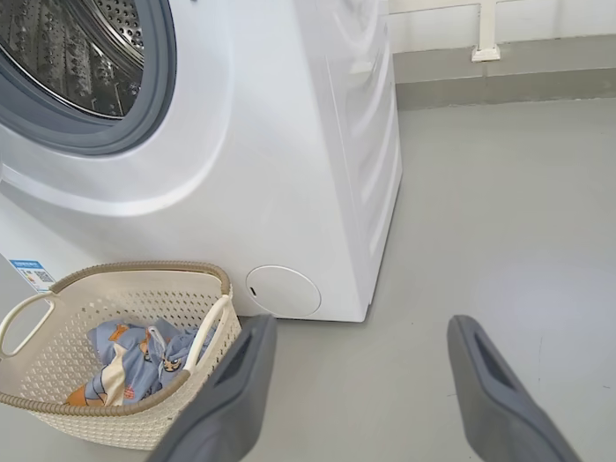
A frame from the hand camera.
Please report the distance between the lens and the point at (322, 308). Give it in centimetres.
58.5 centimeters.

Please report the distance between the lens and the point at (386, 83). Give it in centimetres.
68.9 centimeters.

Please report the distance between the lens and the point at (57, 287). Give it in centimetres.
61.8 centimeters.

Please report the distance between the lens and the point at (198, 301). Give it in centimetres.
61.4 centimeters.

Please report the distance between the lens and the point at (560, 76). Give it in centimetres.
98.8 centimeters.

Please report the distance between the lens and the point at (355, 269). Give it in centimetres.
53.7 centimeters.

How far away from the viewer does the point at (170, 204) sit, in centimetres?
53.7 centimeters.

